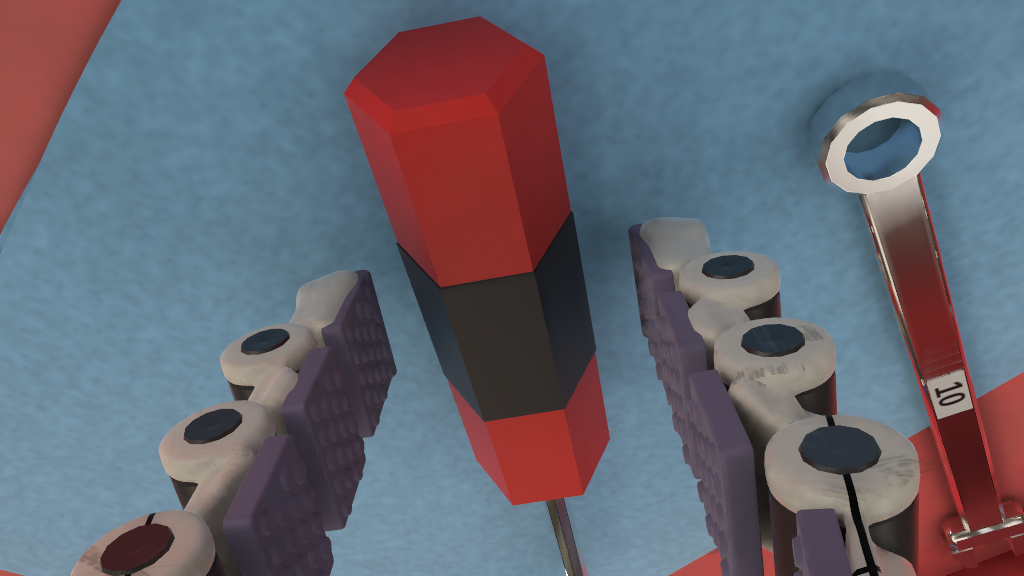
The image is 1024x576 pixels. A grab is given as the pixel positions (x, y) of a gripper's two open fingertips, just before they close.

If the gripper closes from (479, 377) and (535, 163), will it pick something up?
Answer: No

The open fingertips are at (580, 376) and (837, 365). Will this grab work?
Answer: No

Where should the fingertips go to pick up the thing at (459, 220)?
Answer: [[361, 295], [642, 246]]

